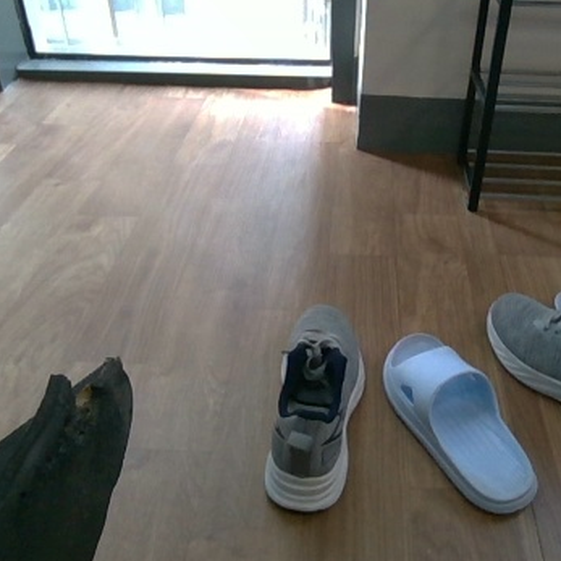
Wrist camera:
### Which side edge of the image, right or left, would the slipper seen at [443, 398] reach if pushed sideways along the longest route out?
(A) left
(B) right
(A) left

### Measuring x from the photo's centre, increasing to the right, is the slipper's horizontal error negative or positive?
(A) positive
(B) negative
(A) positive

